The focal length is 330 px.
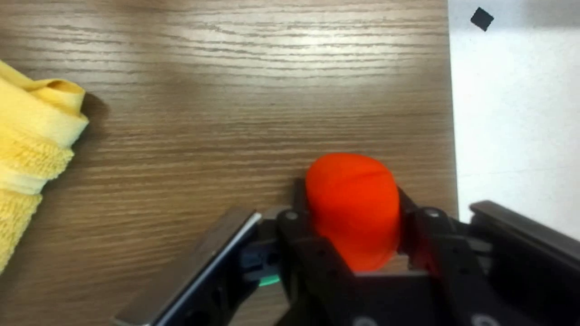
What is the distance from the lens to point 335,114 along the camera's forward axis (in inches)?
7.40

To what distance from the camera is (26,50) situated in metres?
0.16

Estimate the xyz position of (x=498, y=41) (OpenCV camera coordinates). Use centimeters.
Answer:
(62.6, -36.9, 100.3)

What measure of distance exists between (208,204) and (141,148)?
4.5 centimetres

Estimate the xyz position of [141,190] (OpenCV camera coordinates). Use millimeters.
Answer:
(-77, 14, 172)

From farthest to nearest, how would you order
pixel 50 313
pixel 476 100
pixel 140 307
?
pixel 476 100 → pixel 50 313 → pixel 140 307

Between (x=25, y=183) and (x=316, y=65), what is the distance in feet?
0.50

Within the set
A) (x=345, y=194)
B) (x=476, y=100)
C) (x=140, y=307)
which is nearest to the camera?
(x=140, y=307)

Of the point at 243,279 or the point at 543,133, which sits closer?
the point at 243,279

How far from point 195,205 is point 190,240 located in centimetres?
1.8

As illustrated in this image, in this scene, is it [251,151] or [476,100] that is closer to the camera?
[251,151]

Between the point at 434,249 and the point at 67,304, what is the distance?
0.18 meters

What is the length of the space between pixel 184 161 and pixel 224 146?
0.02m

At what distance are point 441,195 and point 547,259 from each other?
0.10 m

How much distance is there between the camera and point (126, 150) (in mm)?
170

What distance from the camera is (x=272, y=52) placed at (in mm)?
182

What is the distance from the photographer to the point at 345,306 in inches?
2.93

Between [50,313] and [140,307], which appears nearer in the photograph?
[140,307]

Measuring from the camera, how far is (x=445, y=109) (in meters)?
0.20

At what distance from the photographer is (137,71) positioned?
0.17 meters

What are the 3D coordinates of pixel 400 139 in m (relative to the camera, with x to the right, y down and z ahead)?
(0.064, -0.014, 0.195)

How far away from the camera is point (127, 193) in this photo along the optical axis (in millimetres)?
171

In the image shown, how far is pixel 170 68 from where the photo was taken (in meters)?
0.17
